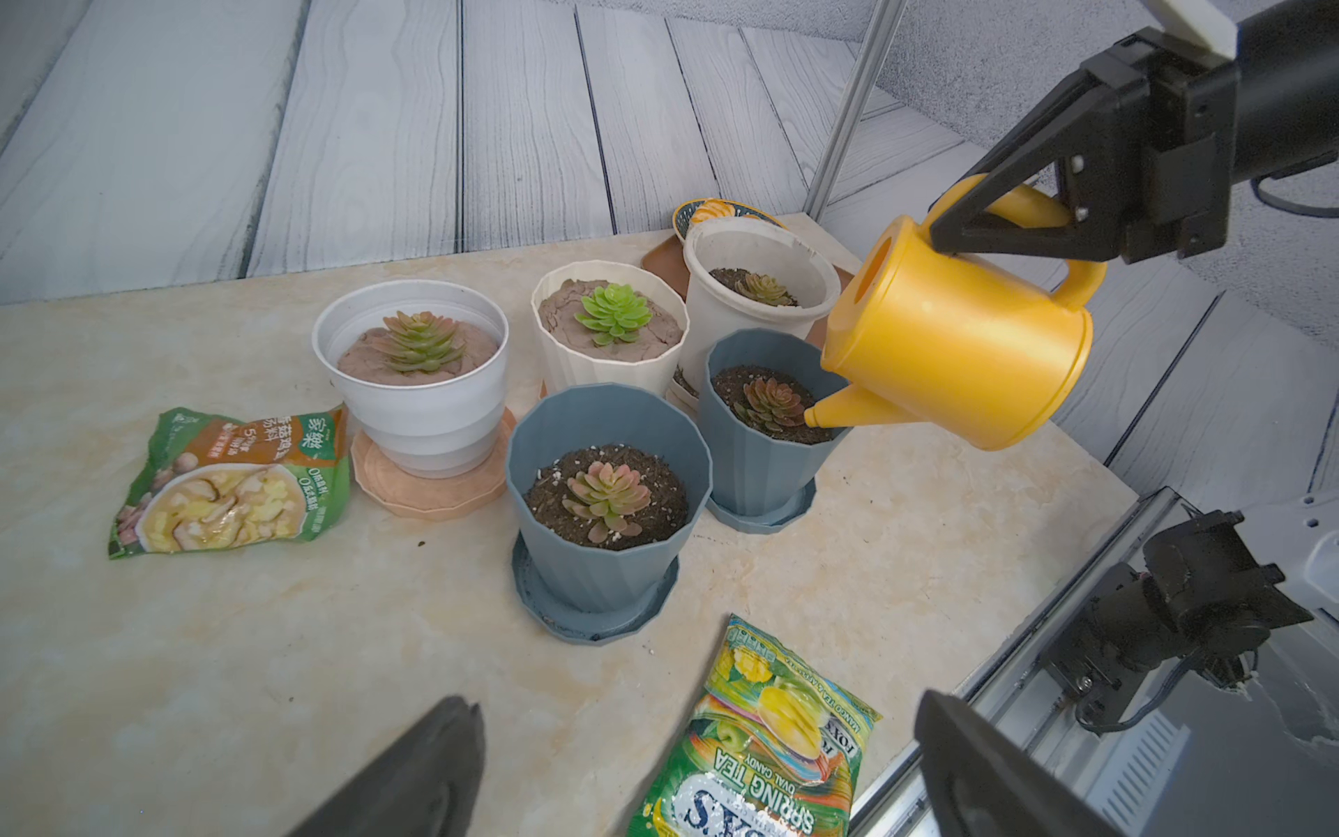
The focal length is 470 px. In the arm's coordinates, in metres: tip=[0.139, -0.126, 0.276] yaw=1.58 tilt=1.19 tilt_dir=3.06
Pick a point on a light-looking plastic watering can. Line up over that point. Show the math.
Light-looking plastic watering can: at (957, 341)
Where the gripper would land: (589, 824)
Offset right in the picture ≈ 0.155 m
Offset up in the picture ≈ 0.182 m
Picture right, in the arm's axes = (cos(yaw), sin(yaw)) = (cos(1.58), sin(1.58)) = (-0.009, 1.000)
Picture up, in the arm's axes = (-sin(yaw), cos(yaw)) = (-1.000, -0.009)
Move = offset right × picture right + offset up × picture up = 0.155 × (-0.009, 1.000) + 0.182 × (-1.000, -0.009) = (-0.183, 0.153) m
Goal = tip + move = (0.139, -0.126) + (-0.183, 0.153) = (-0.044, 0.027) m
Distance to move = √((-0.183)² + 0.153²) = 0.239 m
Already lined up (within 0.02 m)? 0.239 ≥ 0.02, so no
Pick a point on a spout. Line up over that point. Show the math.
Spout: at (846, 405)
Where the gripper would land: (589, 824)
Offset right in the picture ≈ 0.138 m
Offset up in the picture ≈ 0.210 m
Picture right, in the arm's axes = (cos(yaw), sin(yaw)) = (cos(1.58), sin(1.58)) = (-0.009, 1.000)
Picture up, in the arm's axes = (-sin(yaw), cos(yaw)) = (-1.000, -0.009)
Move = offset right × picture right + offset up × picture up = 0.138 × (-0.009, 1.000) + 0.210 × (-1.000, -0.009) = (-0.211, 0.136) m
Goal = tip + move = (0.139, -0.126) + (-0.211, 0.136) = (-0.072, 0.010) m
Distance to move = √((-0.211)² + 0.136²) = 0.251 m
Already lined up (within 0.02 m)? 0.251 ≥ 0.02, so no
